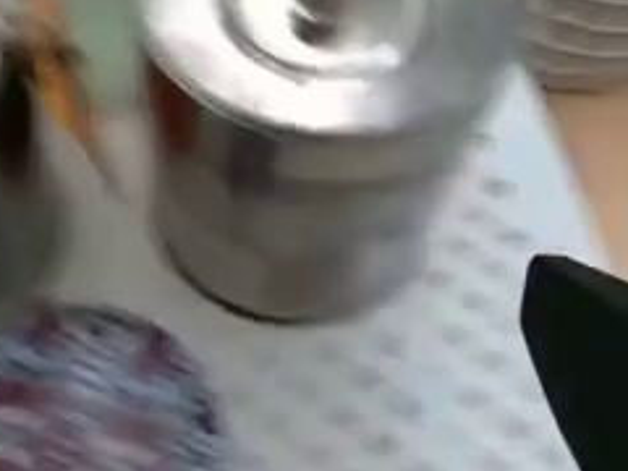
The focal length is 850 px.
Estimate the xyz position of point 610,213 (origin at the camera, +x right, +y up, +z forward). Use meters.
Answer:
(0.139, 0.012, 0.435)

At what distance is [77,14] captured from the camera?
0.743 ft

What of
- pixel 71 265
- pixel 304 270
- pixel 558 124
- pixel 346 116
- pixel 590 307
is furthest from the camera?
pixel 558 124

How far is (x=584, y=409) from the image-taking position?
103 millimetres

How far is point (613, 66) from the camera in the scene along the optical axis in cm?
44.0

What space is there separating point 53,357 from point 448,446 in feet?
0.321

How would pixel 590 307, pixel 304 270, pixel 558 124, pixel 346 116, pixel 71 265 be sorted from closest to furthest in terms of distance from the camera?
pixel 590 307 → pixel 346 116 → pixel 304 270 → pixel 71 265 → pixel 558 124

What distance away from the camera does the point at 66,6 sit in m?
0.225

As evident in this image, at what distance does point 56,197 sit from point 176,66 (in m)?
0.084

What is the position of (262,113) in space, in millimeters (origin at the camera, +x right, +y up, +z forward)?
(-9, 21, 145)

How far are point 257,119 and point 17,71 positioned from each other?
1.90 inches

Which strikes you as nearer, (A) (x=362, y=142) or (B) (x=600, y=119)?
(A) (x=362, y=142)

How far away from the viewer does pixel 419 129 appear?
149 mm

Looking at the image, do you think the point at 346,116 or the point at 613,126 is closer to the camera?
the point at 346,116

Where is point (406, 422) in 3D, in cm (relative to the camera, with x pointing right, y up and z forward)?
(2.1, -4.4, 21.5)

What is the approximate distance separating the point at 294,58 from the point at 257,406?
96 millimetres

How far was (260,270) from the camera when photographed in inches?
7.73

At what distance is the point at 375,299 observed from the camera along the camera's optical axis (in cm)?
22.4

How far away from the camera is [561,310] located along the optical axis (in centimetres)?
10.7

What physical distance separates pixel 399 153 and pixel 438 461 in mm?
90

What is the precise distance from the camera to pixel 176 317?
21.8 centimetres

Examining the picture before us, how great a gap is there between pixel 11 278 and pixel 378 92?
0.327 ft

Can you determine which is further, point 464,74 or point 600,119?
point 600,119
